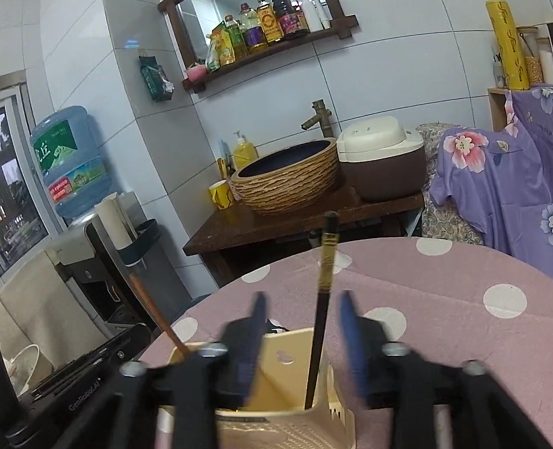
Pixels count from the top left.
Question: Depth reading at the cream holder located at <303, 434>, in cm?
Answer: roughly 15.9 centimetres

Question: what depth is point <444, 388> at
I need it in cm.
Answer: roughly 5.8 centimetres

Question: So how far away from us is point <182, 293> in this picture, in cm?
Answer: roughly 110.1 centimetres

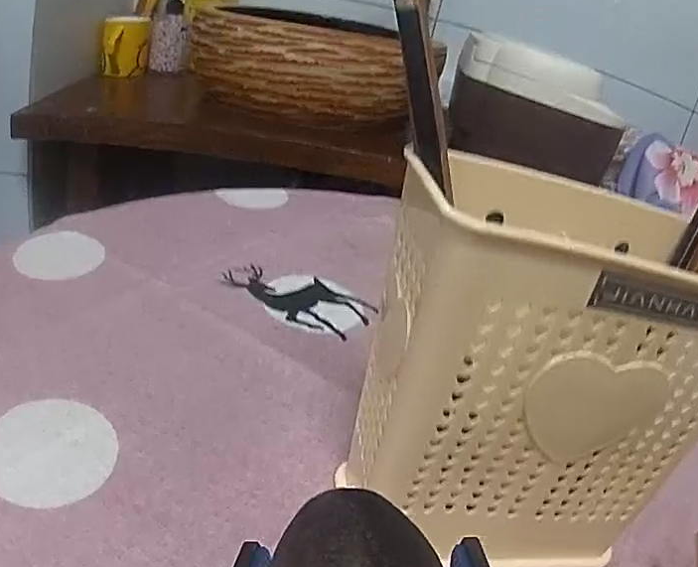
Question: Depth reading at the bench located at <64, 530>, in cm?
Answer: roughly 21.5 centimetres

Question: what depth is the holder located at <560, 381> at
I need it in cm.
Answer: roughly 18.5 centimetres

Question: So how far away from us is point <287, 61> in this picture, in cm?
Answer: roughly 74.9 centimetres

